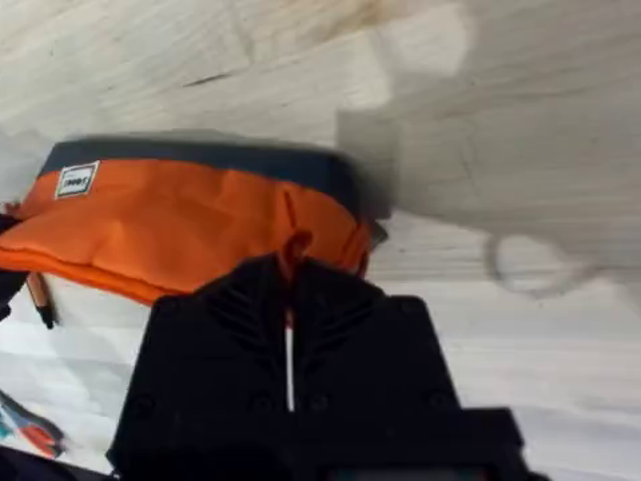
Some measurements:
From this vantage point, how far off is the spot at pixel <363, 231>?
24.1 cm.
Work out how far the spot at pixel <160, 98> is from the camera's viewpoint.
27.1 cm.
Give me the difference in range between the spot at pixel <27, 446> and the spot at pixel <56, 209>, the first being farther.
43.5 cm.
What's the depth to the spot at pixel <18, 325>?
50.5 cm.
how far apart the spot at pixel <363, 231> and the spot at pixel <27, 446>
71.4 cm.
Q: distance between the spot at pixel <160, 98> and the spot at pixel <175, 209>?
8.2 cm.
